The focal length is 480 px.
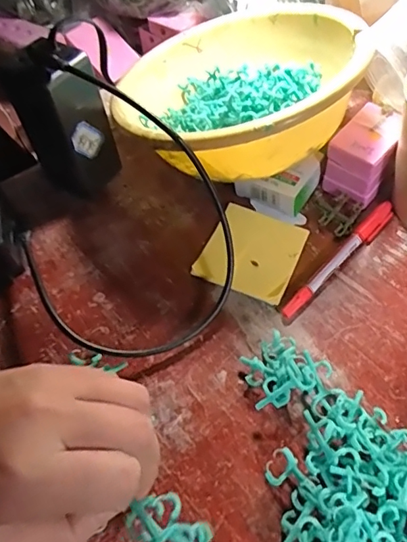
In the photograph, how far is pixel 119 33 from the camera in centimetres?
57.1

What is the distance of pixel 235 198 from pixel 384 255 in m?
0.14

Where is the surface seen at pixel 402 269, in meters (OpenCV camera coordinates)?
(0.160, -0.001, 0.374)

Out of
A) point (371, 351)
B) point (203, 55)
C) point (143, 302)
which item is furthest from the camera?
point (203, 55)

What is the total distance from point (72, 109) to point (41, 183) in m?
0.11

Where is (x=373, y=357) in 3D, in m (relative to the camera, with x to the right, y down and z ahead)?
(0.120, 0.060, 0.339)

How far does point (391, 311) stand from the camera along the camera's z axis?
0.35 meters

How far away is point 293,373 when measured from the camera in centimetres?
31.9

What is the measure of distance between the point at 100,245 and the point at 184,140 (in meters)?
0.14

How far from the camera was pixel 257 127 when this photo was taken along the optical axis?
0.32m

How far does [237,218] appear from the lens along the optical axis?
41.3 centimetres

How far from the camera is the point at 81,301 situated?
387 millimetres

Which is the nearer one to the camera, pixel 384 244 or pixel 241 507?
pixel 241 507

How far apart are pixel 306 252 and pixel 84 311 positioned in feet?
0.59

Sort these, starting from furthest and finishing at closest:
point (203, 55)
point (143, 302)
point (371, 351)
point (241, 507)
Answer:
point (203, 55) → point (143, 302) → point (371, 351) → point (241, 507)

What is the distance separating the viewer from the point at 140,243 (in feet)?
1.36

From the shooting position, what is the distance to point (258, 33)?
18.42 inches

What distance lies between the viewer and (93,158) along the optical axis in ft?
1.39

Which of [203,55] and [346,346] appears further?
[203,55]

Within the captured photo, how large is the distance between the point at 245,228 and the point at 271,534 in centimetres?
21.7

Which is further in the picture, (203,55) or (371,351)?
(203,55)

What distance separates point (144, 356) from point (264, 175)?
0.17 meters

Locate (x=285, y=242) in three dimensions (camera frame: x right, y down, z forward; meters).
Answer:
(0.069, -0.025, 0.397)
